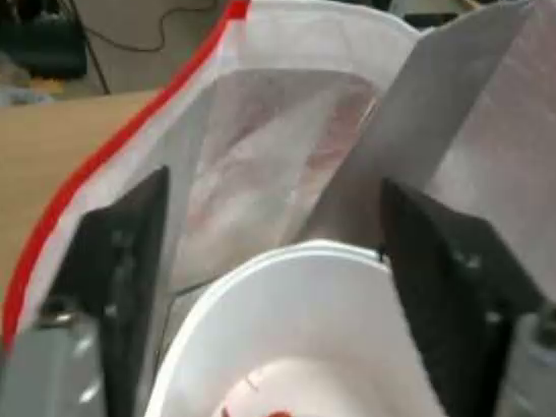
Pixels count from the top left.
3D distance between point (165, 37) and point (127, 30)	176 mm
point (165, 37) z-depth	2302 mm
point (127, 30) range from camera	2238 mm
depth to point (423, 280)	107 mm
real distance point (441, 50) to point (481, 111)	67 mm
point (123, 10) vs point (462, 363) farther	point (123, 10)
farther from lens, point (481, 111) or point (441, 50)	point (481, 111)
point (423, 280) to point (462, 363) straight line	18 mm
